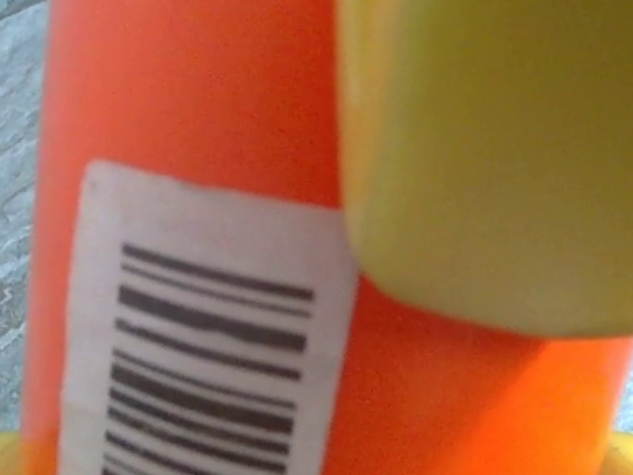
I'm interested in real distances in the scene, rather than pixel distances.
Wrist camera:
(1) distance from the spot at (x=5, y=329) to the spot at (x=36, y=41)?
Solution: 31.1 cm
(2) distance from the spot at (x=471, y=71) to the spot at (x=28, y=206)?
Solution: 43.2 cm
(3) distance from the spot at (x=38, y=86) to the spot at (x=12, y=158)?
Solution: 8.7 cm
(4) Tell me how far into the scene the spot at (x=12, y=158) sits, measured from the camera.
Solution: 44.8 cm
(5) please estimate depth for the spot at (x=38, y=86)
Solution: 50.6 cm
(6) what is distance of the spot at (x=4, y=306) to the camera
Solution: 36.1 cm
(7) Which one is closer up, the spot at (x=5, y=329) or the spot at (x=36, y=41)?
Solution: the spot at (x=5, y=329)
